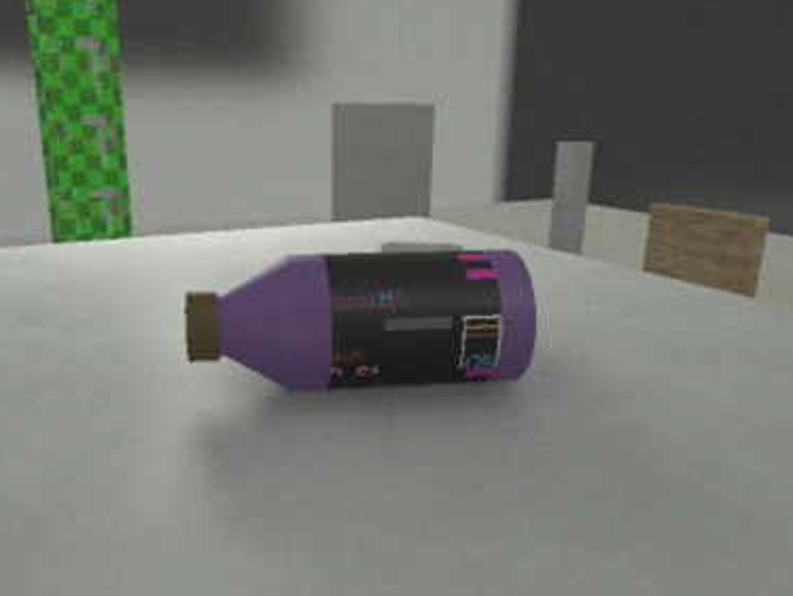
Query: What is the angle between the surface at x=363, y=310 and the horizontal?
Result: 65 deg
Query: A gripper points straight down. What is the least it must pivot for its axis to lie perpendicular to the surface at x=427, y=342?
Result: 87 deg
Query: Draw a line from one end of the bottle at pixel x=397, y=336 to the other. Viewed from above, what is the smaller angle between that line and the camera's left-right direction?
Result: 13 deg
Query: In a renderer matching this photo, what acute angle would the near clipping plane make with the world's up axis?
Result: 15 deg
